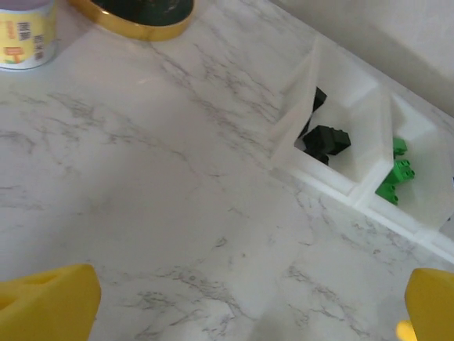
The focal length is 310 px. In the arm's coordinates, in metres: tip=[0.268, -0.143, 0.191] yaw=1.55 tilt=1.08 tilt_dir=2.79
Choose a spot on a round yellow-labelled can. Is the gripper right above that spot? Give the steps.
Round yellow-labelled can: at (28, 42)
Spot straight below the gripper: (130, 315)
Gap right in the image ≈ -0.123 m
Gap up in the image ≈ 0.194 m
Image right, in the arm's axes = (cos(yaw), sin(yaw)) = (cos(1.55), sin(1.55)) = (0.021, 1.000)
Image up, in the arm's axes = (-sin(yaw), cos(yaw)) = (-1.000, 0.021)
Move = gap right · image right + gap up · image up = -0.123 · (0.021, 1.000) + 0.194 · (-1.000, 0.021) = (-0.197, -0.119) m
Target = tip + move = (0.268, -0.143) + (-0.197, -0.119) = (0.071, -0.262) m
Distance to move = √((-0.197)² + (-0.119)²) = 0.230 m
Lined up (within 0.02 m)? 0.230 ≥ 0.02, so no
